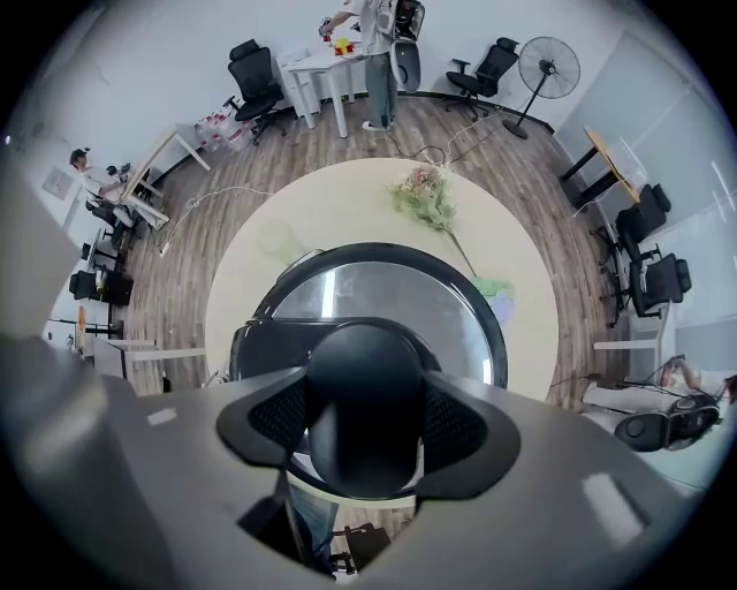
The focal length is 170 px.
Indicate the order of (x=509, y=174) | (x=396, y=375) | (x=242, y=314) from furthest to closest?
1. (x=509, y=174)
2. (x=242, y=314)
3. (x=396, y=375)

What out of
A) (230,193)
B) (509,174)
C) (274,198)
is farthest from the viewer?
(230,193)

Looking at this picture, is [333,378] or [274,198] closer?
[333,378]

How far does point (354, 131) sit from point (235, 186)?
1.45 m

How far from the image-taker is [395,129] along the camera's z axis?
1489 millimetres

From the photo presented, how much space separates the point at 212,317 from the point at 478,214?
2.632 feet

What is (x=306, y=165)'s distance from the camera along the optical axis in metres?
1.46

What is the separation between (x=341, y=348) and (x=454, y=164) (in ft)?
6.33

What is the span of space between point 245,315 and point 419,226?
49.9 centimetres

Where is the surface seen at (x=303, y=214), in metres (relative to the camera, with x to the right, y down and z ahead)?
(-0.176, -0.205, 0.445)

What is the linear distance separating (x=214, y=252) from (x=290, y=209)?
5.025 ft

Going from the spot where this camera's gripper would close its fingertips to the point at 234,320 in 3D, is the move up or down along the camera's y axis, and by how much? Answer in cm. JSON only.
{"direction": "down", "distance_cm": 3.2}

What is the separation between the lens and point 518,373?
1.041 feet

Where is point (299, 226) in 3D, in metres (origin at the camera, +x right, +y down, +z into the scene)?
(-0.181, -0.169, 0.437)

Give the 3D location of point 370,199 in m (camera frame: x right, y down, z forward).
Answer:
(0.009, -0.242, 0.442)

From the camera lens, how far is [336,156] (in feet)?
4.75

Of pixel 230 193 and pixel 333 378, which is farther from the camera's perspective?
pixel 230 193

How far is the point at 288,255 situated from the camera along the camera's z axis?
1.157 feet

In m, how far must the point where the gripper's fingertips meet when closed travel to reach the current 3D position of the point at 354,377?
0.01

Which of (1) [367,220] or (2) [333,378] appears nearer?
(2) [333,378]

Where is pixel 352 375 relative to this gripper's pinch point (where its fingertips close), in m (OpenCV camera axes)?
(-0.001, -0.003, -0.012)

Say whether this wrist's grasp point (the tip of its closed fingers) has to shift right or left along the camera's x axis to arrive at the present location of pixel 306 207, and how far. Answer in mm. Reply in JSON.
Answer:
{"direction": "left", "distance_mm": 162}

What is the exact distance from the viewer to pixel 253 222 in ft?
1.49

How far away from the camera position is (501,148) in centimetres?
139.1

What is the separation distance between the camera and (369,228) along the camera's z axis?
0.42 metres

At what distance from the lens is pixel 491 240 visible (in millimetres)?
393

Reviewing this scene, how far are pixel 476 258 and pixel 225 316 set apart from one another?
0.67 meters
